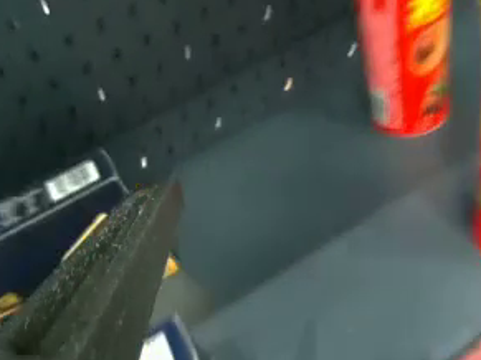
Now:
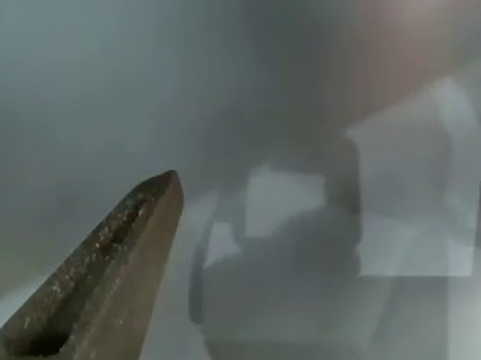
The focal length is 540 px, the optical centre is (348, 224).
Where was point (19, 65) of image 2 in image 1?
[235, 198]
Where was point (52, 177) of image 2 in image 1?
[260, 241]
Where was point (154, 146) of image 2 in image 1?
[308, 221]
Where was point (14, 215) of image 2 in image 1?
[244, 259]
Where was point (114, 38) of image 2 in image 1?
[280, 180]
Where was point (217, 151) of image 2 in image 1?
[340, 218]
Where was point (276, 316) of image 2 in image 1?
[383, 280]
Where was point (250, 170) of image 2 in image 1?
[357, 223]
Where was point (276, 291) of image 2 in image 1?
[381, 270]
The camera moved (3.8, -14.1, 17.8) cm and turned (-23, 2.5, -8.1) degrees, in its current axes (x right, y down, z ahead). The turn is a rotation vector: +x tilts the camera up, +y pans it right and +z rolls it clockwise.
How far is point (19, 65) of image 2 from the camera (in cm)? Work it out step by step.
Match in image 1: (235, 198)
Lens distortion: too large to triangulate
Depth ≈ 21.5 cm
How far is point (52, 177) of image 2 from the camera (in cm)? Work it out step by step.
Match in image 1: (260, 241)
Lens distortion: small
Without the rotation = (260, 241) rotated by (23, -2.5, 8.1) degrees = (242, -2)
Shift in x = 242 - 52 = 190 px
Pixels from centre = 242 - 348 = -106 px
Depth = (focal length × move right - pixels from centre × move ahead) / shift = (540 × 3.8 - (-106) × 17.8) / 190 = (2052 - (-1886.8)) / 190 = 3938.8 / 190 = 20.7 cm
